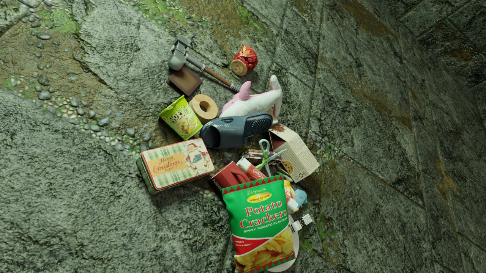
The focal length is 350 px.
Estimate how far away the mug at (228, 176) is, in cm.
100.8
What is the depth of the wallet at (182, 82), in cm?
115.0
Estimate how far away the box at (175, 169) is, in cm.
96.5
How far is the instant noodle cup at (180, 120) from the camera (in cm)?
102.3
